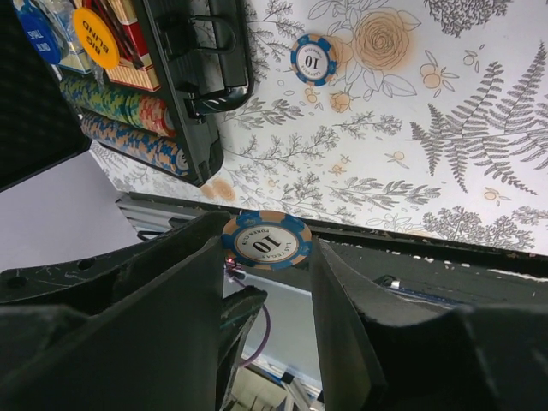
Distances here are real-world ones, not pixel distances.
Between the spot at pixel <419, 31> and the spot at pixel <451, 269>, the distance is 21.8 cm.
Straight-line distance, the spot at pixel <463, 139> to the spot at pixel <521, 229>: 8.8 cm.
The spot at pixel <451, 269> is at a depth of 32.0 cm.
